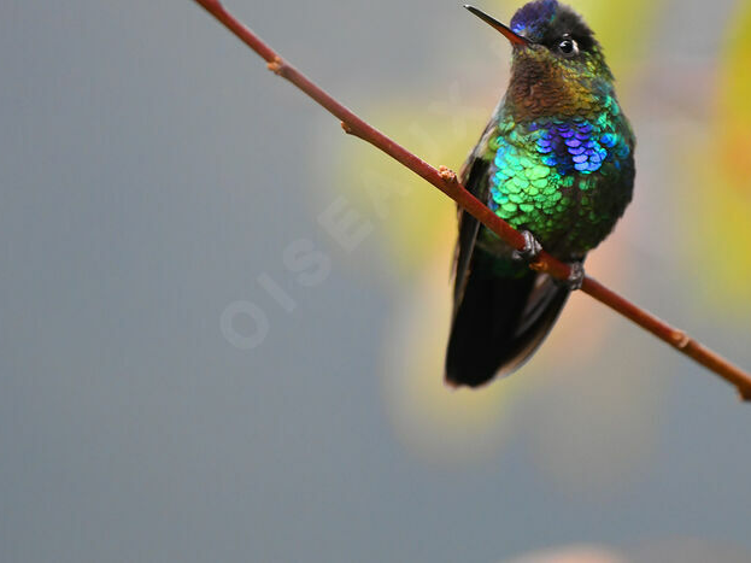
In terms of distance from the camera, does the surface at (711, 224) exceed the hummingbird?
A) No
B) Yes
B) Yes
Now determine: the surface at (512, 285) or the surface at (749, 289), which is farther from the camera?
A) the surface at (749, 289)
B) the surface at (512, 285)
A) the surface at (749, 289)
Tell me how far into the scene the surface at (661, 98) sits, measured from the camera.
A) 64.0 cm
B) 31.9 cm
A) 64.0 cm
